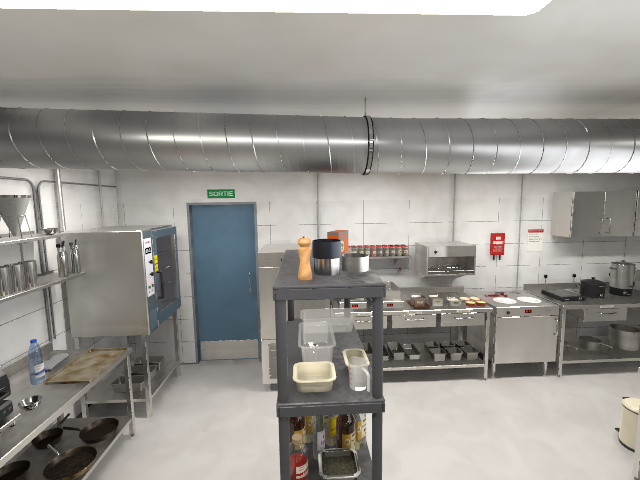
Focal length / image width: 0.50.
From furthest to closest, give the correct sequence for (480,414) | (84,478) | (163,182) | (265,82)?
1. (163,182)
2. (480,414)
3. (84,478)
4. (265,82)

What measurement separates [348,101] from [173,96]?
2.566 feet

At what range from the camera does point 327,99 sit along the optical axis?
1518mm

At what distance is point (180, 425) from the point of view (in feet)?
10.354

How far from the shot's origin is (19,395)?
223.7 cm

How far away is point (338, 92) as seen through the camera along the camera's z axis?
4.667ft

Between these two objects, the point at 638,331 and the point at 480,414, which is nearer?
the point at 480,414

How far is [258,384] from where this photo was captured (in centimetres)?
384.7

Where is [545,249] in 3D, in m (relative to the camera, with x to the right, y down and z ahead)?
(3.022, 0.127, 4.427)

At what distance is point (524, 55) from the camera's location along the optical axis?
3.550 feet

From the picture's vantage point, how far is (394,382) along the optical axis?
384.8 cm

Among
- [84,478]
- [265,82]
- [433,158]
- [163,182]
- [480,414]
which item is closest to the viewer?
[265,82]

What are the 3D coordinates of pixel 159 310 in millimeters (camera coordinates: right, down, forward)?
(-1653, 726, 3403)

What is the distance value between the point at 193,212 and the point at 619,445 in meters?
4.865

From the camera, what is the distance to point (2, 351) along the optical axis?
98.19 inches

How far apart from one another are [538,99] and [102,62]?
1817mm

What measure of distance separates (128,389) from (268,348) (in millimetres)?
1336

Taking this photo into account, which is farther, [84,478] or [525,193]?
[525,193]

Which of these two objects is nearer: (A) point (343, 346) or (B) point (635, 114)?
(A) point (343, 346)

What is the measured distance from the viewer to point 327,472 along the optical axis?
141.4cm

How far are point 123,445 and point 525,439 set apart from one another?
11.601 ft

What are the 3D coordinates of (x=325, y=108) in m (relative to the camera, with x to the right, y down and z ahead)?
(0.028, -0.662, 1.664)

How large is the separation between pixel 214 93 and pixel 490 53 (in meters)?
1.059
